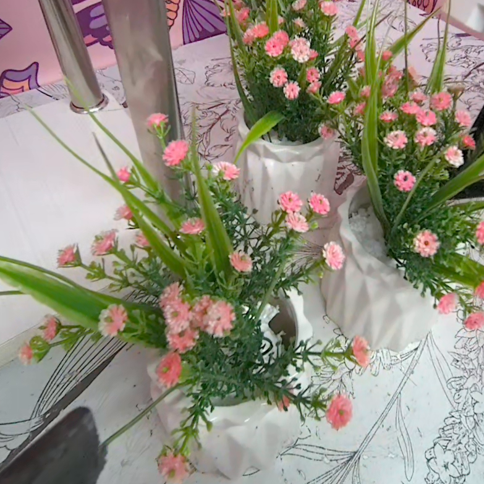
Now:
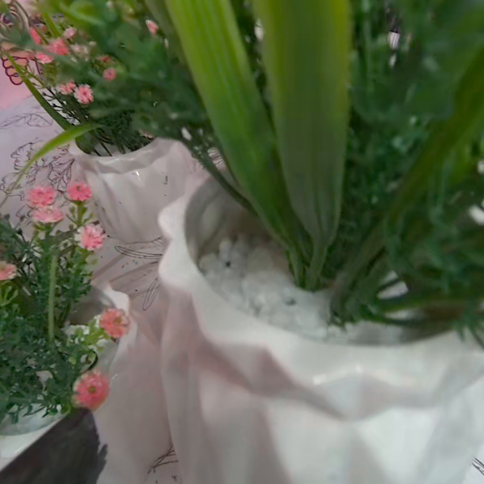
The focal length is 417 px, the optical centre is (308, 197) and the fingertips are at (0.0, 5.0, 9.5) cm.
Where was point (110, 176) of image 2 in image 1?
[271, 162]
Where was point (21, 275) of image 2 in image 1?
[254, 268]
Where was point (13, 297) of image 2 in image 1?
[238, 284]
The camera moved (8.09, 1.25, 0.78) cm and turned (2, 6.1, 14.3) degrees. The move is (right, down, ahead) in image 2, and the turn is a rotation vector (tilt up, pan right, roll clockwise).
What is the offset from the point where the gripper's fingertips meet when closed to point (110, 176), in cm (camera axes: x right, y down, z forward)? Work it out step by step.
In image 1: (271, 162)
Lens distortion: small
Corrected for the turn = (271, 162) rotated by (-2, -6.1, -14.3) degrees = (220, 192)
Disparity in x = 220 - 110 = 110 px
Pixels from centre = 220 - 308 = -88 px
Depth = (focal length × move right - pixels from centre × move ahead) / disparity = (417 × 8.09 - (-88) × 0.78) / 110 = (3373.53 - (-68.64)) / 110 = 3442.17 / 110 = 31.3 cm
Right of the camera = (x - centre x) × depth / focal length = (110 - 308) × 31.3 / 417 = -14.9 cm
Down from the camera = (y - centre y) × depth / focal length = (176 - 197) × 31.3 / 417 = -1.6 cm
From the fingertips = (right, down, depth) - fingertips = (-14.9, -1.6, 31.3) - (0.0, 5.0, 9.5) = (-14.9, -6.6, 21.8) cm
Would the fingertips close on that exact spot? no
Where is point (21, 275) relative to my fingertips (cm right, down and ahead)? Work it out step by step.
In image 1: (254, 268)
Lens distortion: small
Corrected for the turn = (254, 268) rotated by (-2, -6.1, -14.3) degrees = (230, 301)
Disparity in x = 230 - 21 = 209 px
Pixels from centre = 230 - 308 = -78 px
Depth = (focal length × move right - pixels from centre × move ahead) / disparity = (417 × 8.09 - (-78) × 0.78) / 209 = (3373.53 - (-60.84)) / 209 = 3434.37 / 209 = 16.4 cm
Right of the camera ≈ -11.3 cm
Down from the camera ≈ 2.9 cm
From the fingertips = (right, down, depth) - fingertips = (-11.3, 2.9, 16.4) - (0.0, 5.0, 9.5) = (-11.3, -2.1, 6.9) cm
Would the fingertips close on that exact spot? no
